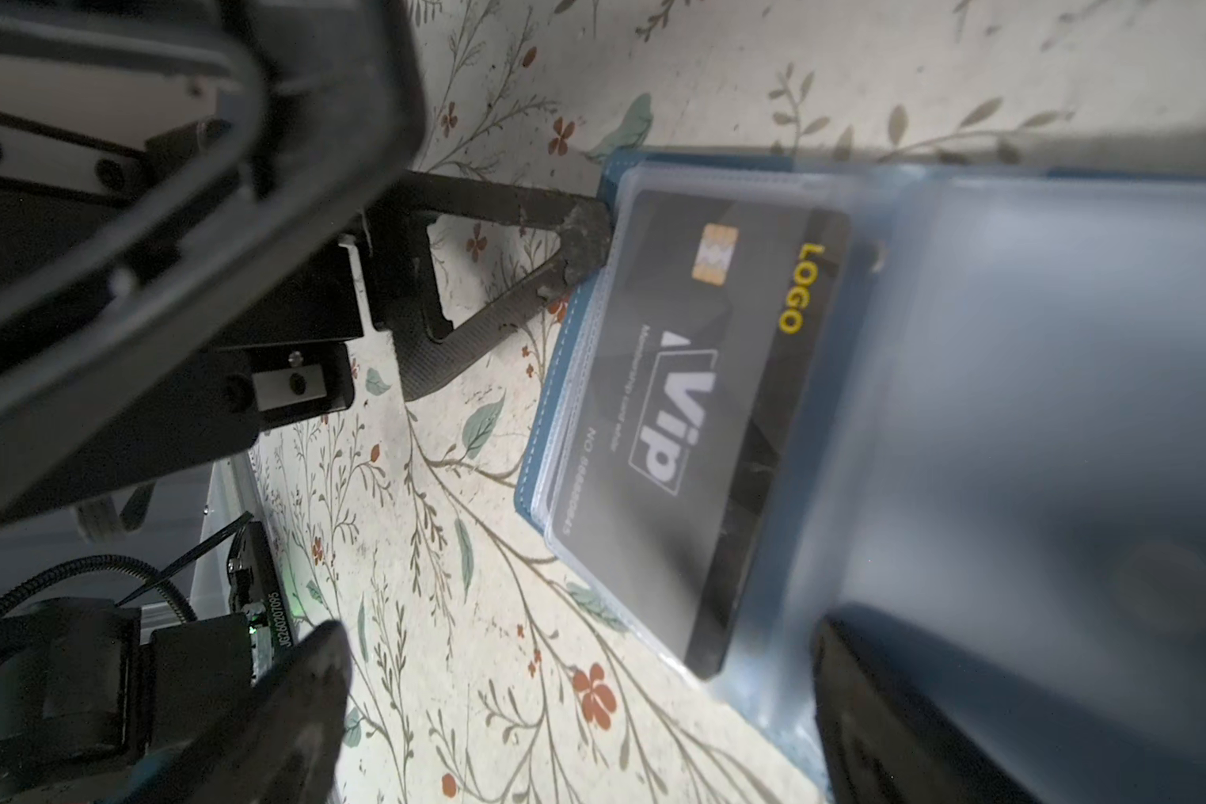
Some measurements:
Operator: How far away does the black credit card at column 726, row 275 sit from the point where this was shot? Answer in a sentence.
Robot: The black credit card at column 726, row 275 appears at a camera distance of 108 mm.
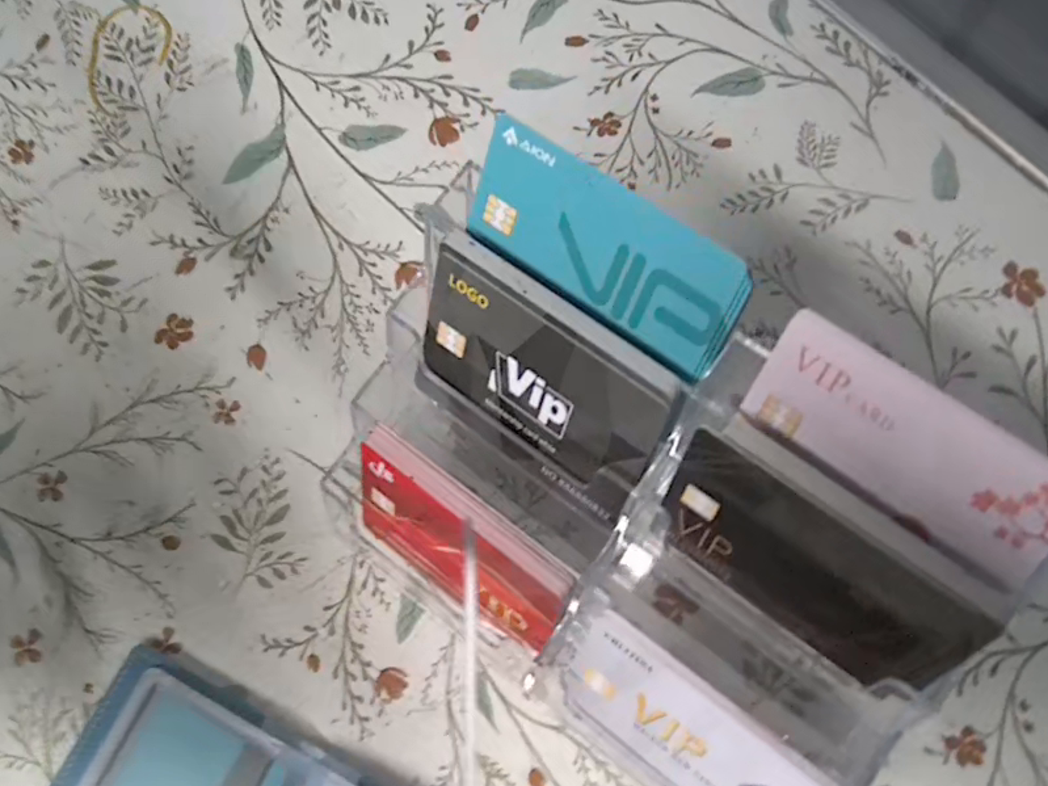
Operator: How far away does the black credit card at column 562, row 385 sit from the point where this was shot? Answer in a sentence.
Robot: The black credit card at column 562, row 385 appears at a camera distance of 271 mm.
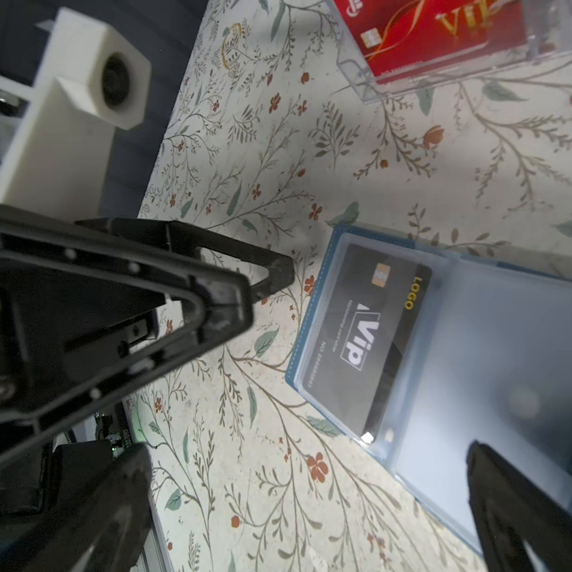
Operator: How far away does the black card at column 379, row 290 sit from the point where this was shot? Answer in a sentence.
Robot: The black card at column 379, row 290 appears at a camera distance of 167 mm.
